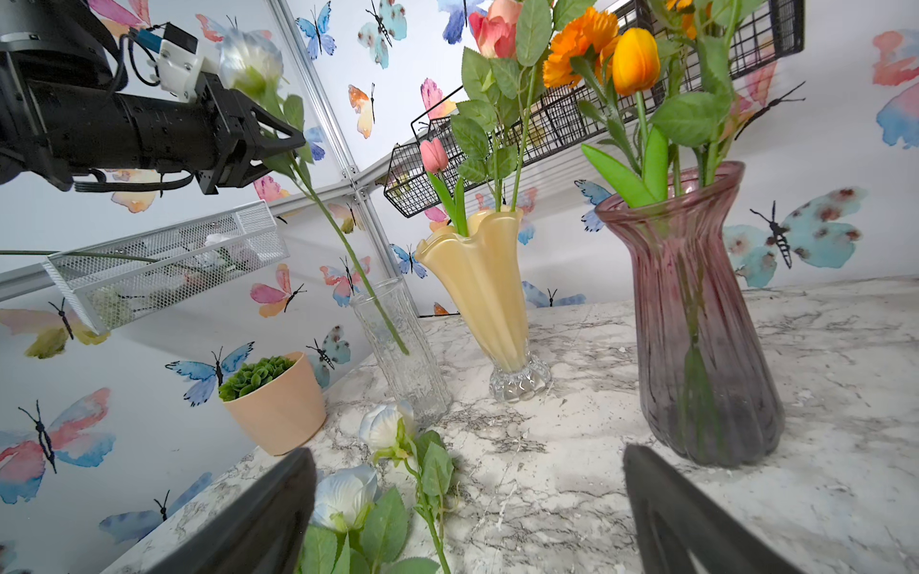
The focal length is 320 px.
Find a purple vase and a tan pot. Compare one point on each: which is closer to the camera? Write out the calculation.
Purple vase: at (713, 411), depth ~ 24.9 cm
Tan pot: at (279, 415), depth ~ 50.9 cm
Compare the depths: 24.9 < 50.9
Closer: purple vase
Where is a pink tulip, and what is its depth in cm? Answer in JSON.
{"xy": [496, 27], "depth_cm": 33.7}
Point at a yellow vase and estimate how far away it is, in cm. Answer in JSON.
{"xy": [474, 264], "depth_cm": 36.5}
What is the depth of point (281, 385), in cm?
51.1
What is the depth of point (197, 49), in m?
0.30
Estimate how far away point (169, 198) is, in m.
0.61
